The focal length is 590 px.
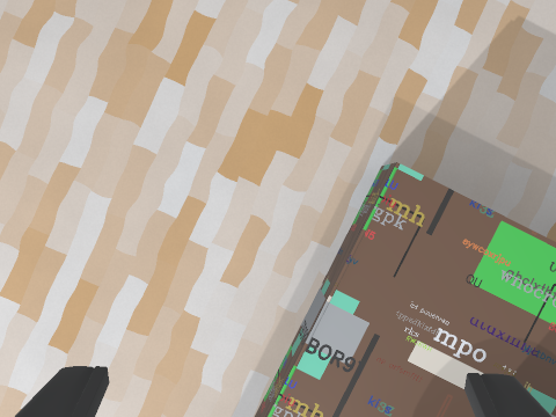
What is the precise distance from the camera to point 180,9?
22.1cm

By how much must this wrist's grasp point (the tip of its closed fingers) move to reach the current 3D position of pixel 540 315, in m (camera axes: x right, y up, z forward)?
(0.085, -0.004, 0.086)

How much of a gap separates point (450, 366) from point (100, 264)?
13.1 cm

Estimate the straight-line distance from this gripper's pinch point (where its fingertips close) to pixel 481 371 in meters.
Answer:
0.111

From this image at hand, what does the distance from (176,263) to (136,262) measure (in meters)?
0.015

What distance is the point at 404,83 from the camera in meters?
0.222

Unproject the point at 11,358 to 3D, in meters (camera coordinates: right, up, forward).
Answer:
(-0.102, -0.057, 0.224)

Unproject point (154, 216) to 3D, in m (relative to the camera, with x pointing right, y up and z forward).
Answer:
(-0.047, -0.003, 0.223)

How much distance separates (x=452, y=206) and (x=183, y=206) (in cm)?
9.7

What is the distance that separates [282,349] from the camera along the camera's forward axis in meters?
0.225

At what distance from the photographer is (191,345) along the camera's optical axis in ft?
0.736

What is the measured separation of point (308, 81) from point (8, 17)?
115mm

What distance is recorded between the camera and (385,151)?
22.3 cm

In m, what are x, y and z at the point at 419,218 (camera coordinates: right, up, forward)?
(0.047, -0.003, 0.195)

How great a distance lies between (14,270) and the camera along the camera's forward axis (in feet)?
0.731

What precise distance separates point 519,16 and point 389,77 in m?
0.053

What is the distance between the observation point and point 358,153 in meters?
0.223

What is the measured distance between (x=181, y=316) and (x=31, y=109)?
96 millimetres

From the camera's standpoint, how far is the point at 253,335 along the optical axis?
0.736 feet

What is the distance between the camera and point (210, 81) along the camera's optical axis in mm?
222
